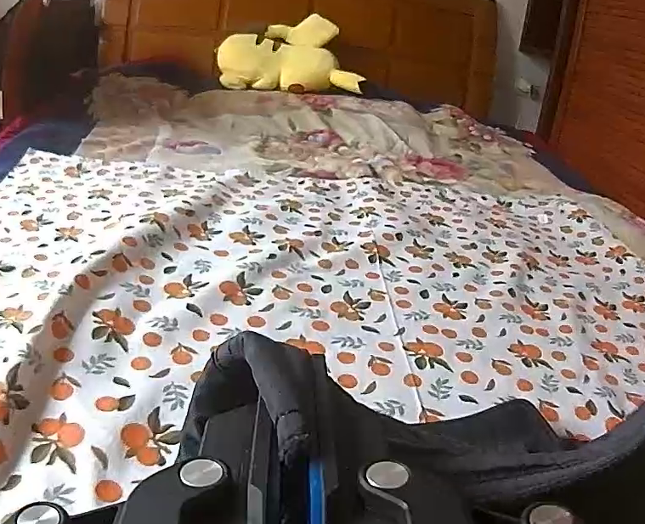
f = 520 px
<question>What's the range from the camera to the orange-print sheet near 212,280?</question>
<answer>roughly 25.0 in</answer>
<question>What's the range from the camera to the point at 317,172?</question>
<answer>roughly 43.9 in</answer>
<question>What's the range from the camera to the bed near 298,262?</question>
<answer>roughly 28.9 in</answer>
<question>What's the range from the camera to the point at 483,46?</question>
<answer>roughly 73.4 in</answer>
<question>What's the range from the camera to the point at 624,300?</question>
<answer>roughly 29.7 in</answer>
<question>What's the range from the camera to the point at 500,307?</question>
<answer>roughly 27.5 in</answer>
